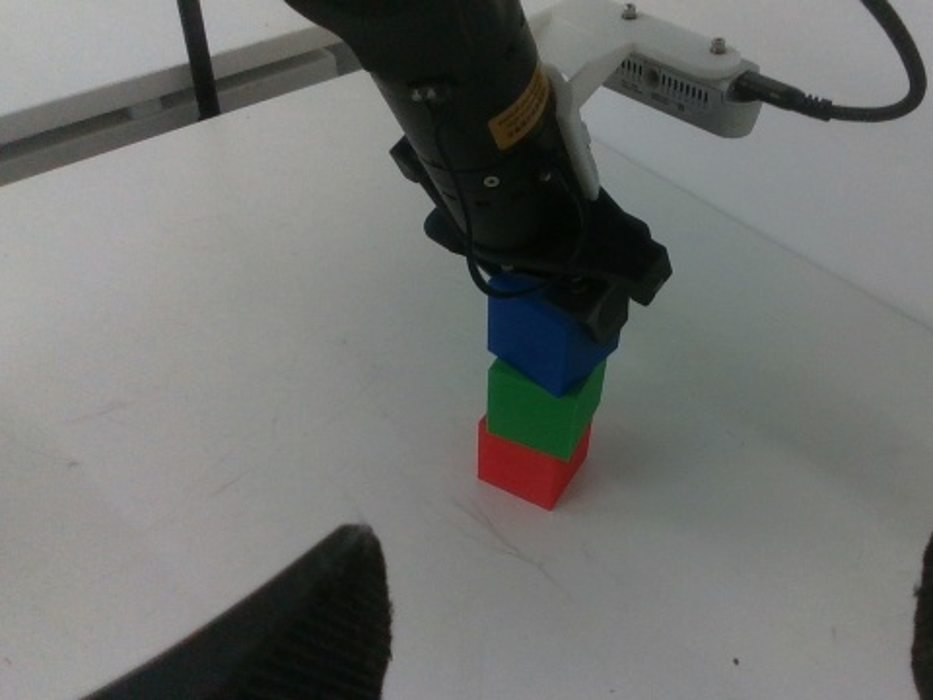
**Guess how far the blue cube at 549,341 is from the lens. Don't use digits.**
forty-two centimetres

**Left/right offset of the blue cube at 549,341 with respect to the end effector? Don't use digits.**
four centimetres to the left

